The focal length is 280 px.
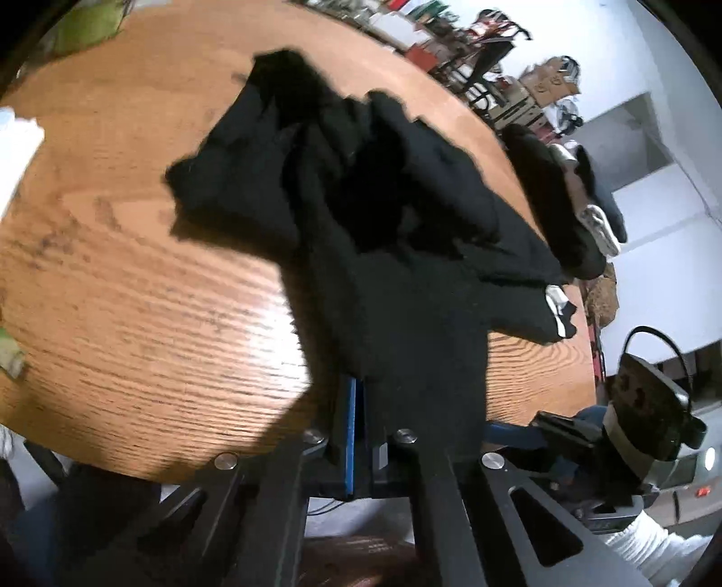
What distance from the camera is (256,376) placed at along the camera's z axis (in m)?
0.119

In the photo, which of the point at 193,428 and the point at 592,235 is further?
the point at 592,235

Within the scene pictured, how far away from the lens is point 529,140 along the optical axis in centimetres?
51.1

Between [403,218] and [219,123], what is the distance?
13.7 cm

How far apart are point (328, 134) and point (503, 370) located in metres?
0.240

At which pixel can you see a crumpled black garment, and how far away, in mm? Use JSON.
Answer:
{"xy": [361, 190], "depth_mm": 152}

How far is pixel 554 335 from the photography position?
299 mm

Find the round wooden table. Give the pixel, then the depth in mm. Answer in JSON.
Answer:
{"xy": [135, 293], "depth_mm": 95}

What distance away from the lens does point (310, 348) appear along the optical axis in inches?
5.41

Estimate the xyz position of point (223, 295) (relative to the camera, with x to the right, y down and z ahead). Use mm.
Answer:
(-64, -6, 120)

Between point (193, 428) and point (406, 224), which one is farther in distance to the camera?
point (406, 224)

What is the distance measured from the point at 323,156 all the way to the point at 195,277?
9.6 cm

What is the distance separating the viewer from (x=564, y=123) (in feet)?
5.672

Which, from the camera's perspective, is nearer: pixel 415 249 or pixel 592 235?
pixel 415 249

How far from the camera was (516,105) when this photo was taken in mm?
1773

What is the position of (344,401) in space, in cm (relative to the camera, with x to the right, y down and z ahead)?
(-0.6, 3.6, 10.3)

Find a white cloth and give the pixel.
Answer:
[18,149]

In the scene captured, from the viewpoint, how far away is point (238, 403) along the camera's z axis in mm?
110

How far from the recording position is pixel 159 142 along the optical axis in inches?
4.48

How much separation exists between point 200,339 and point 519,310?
28.0cm
